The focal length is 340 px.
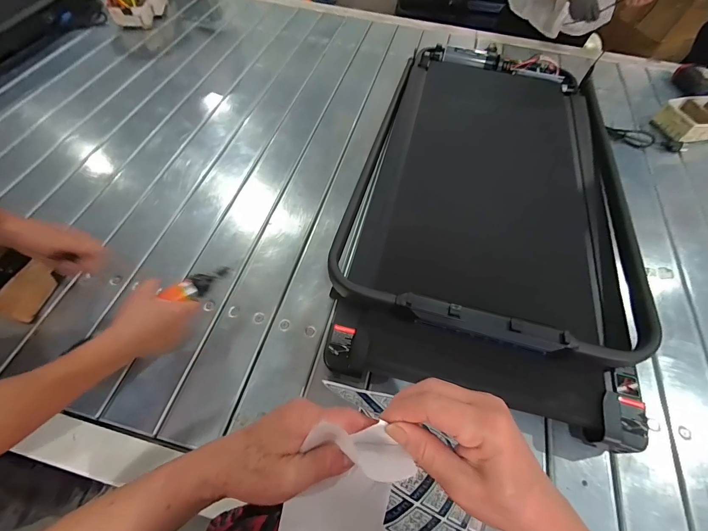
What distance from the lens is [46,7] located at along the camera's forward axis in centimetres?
122.0

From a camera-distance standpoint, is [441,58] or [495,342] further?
[441,58]

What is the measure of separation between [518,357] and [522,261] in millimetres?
239

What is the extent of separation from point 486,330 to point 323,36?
127.8cm

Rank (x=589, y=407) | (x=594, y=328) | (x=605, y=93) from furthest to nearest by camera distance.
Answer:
(x=605, y=93), (x=594, y=328), (x=589, y=407)

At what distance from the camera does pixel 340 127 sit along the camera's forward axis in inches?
38.26

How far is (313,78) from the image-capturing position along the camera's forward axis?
1.105 m

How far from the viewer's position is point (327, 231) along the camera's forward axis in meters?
0.764

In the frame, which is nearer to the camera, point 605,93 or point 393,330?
point 393,330

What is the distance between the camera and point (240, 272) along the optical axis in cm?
69.7

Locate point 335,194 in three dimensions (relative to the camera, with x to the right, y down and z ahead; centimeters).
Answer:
(-4.5, -17.2, 82.5)

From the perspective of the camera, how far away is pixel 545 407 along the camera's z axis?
1.719 feet

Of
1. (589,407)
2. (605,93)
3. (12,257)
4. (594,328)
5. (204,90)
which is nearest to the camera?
(589,407)

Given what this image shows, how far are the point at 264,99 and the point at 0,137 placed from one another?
767 millimetres

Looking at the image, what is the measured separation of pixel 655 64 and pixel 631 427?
1.455 metres

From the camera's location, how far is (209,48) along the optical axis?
120.8 cm

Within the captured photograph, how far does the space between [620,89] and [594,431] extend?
125.5 cm

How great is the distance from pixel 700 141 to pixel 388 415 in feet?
4.474

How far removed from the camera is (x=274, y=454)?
0.224 m

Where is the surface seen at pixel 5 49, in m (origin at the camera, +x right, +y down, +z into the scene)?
(-1.132, -0.703, 1.101)

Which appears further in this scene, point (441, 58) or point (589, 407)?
point (441, 58)

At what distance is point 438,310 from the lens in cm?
53.4

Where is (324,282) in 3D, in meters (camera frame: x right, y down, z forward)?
(-0.059, 0.035, 0.690)
